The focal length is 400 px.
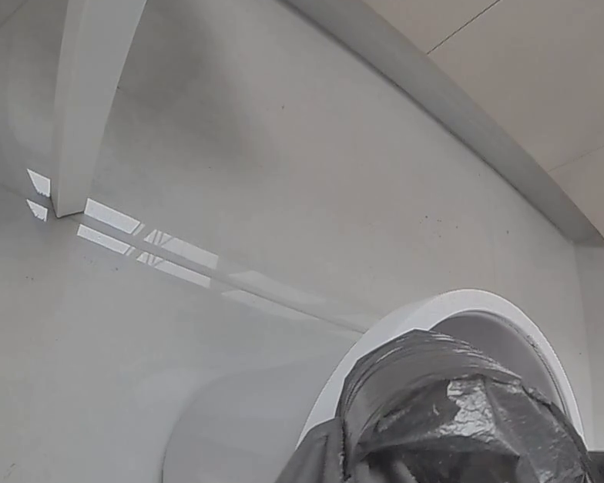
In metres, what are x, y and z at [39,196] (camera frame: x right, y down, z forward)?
(-0.226, -0.036, 0.310)

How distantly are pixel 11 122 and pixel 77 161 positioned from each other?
14.4cm

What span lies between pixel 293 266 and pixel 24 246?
26.5 cm

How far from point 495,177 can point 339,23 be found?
0.480 m

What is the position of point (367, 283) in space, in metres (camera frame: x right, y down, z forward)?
(0.082, 0.052, 0.493)

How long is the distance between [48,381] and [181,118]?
28.6 centimetres

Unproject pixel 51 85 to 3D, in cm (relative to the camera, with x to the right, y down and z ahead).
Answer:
(-24.7, -14.9, 33.9)

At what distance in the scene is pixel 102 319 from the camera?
1.025 ft

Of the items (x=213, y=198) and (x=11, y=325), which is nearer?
(x=11, y=325)

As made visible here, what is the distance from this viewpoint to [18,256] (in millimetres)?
287

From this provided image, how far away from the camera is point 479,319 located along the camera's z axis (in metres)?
0.194

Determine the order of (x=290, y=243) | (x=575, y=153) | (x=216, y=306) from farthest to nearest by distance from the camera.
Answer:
(x=575, y=153) > (x=290, y=243) > (x=216, y=306)

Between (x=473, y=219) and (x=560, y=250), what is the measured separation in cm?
43.7

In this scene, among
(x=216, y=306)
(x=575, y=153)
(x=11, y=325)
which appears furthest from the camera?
(x=575, y=153)

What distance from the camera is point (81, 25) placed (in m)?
0.142

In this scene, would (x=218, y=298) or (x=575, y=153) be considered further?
(x=575, y=153)

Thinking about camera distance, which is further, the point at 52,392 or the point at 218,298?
the point at 218,298

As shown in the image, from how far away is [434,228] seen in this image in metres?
0.611

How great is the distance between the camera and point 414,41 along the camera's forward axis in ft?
1.764

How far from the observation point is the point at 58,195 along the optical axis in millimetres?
276

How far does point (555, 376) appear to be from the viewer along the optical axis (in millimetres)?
214

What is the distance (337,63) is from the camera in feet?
1.979

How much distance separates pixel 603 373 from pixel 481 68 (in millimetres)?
797
